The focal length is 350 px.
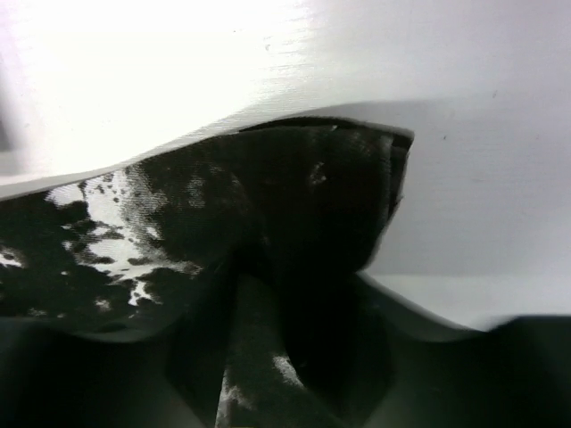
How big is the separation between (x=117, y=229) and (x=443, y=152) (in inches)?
5.00

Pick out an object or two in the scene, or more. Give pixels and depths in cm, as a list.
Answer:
- trousers (161, 223): 13.5 cm

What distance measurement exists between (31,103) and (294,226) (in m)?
0.110

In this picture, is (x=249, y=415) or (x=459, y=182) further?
(x=249, y=415)

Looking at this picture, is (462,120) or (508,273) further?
(508,273)

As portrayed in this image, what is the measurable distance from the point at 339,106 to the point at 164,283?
98mm

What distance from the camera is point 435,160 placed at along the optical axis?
125 millimetres

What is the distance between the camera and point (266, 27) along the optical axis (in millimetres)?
111

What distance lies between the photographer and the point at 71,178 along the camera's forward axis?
0.477 ft

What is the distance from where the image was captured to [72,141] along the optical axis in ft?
0.450

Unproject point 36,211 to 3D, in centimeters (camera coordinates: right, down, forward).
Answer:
(-10.2, 0.0, 14.4)

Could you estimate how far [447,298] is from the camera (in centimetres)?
15.3

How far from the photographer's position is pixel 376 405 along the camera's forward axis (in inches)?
2.88

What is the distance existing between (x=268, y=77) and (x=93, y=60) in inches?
2.45

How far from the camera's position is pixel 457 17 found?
4.09 inches

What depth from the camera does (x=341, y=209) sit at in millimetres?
121

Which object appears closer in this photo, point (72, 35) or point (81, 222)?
point (72, 35)

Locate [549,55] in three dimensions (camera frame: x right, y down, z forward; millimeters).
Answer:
(81, -48, 106)
